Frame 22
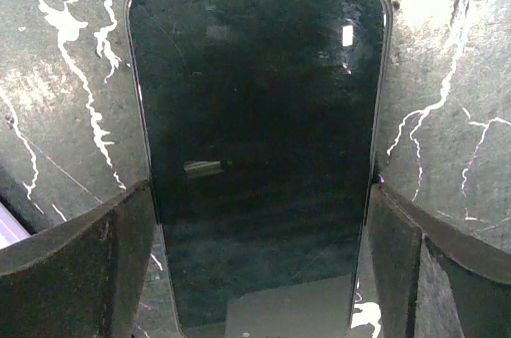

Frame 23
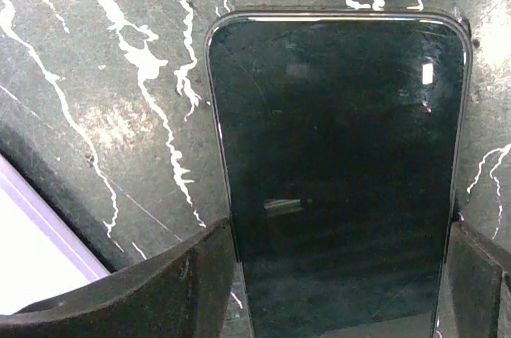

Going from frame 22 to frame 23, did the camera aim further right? no
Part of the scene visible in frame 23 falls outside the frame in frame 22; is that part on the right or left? left
